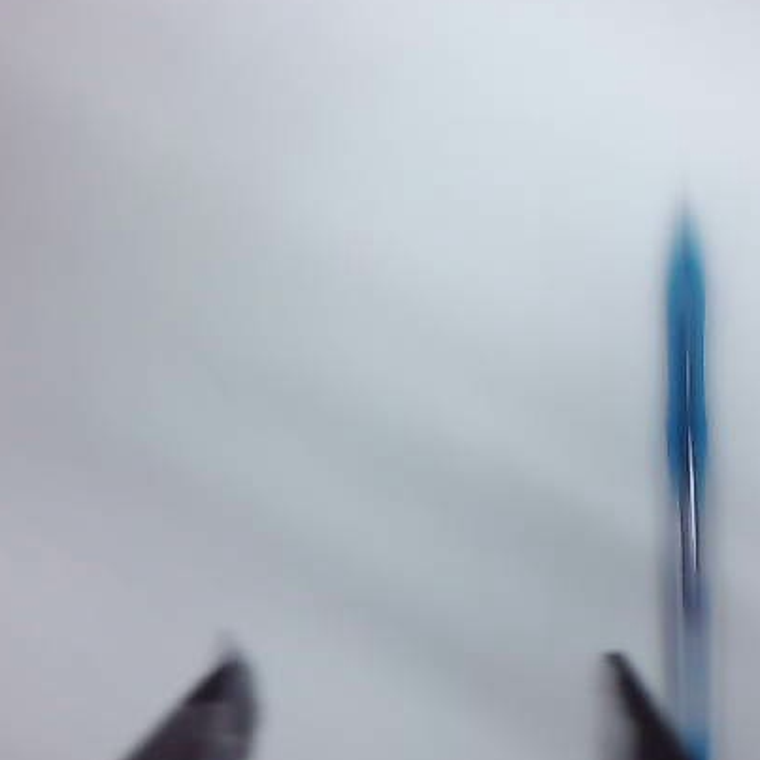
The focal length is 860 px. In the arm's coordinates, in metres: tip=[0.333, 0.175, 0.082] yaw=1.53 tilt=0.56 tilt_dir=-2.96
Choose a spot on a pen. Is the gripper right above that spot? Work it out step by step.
Pen: at (687, 489)
Where the gripper would land: (547, 473)
Gap right in the picture ≈ 0.036 m
Gap up in the picture ≈ -0.002 m
Picture right, in the arm's axes = (cos(yaw), sin(yaw)) = (cos(1.53), sin(1.53)) = (0.041, 0.999)
Picture up, in the arm's axes = (-sin(yaw), cos(yaw)) = (-0.999, 0.041)
Move = gap right × picture right + gap up × picture up = 0.036 × (0.041, 0.999) + (-0.002) × (-0.999, 0.041) = (0.003, 0.036) m
Target = tip + move = (0.333, 0.175) + (0.003, 0.036) = (0.336, 0.211) m
Distance to move = √(0.003² + 0.036²) = 0.036 m
Lined up (within 0.02 m)? 0.036 ≥ 0.02, so no
